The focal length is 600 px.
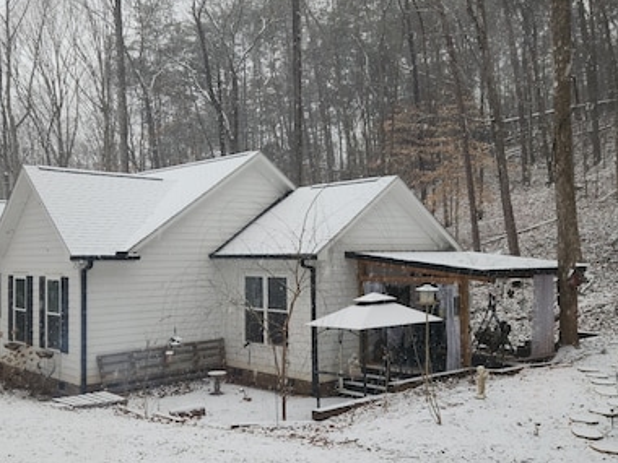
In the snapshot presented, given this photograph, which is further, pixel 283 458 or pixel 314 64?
pixel 314 64

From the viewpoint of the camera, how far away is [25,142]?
142 feet

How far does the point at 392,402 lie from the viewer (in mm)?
11356

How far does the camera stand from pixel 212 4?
2908 cm

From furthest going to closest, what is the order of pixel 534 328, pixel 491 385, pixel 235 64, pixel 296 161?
pixel 235 64 > pixel 296 161 > pixel 534 328 > pixel 491 385

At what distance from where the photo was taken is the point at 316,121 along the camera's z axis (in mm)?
34614

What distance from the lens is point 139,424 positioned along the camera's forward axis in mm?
9984

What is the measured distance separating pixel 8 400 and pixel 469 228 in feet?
70.9

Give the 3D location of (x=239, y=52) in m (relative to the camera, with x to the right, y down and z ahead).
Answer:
(-3.59, -9.22, 30.99)

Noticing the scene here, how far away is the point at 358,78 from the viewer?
30.9 metres

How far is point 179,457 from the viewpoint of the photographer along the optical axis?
770cm

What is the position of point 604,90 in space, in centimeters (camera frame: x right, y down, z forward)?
(1529, -733, 3186)

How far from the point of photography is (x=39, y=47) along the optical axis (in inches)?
1232

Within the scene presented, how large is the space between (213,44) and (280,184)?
553 inches

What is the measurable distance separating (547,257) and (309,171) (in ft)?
57.1

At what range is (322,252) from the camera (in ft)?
42.3

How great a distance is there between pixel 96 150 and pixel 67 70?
7404 mm

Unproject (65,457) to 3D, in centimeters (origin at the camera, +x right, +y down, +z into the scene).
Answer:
(-325, 302, 776)

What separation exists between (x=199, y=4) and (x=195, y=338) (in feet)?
57.5

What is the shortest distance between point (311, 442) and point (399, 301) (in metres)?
7.44

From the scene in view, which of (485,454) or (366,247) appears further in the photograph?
(366,247)

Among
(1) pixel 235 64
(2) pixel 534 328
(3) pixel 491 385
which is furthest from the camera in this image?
(1) pixel 235 64

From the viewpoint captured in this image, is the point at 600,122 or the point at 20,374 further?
the point at 600,122
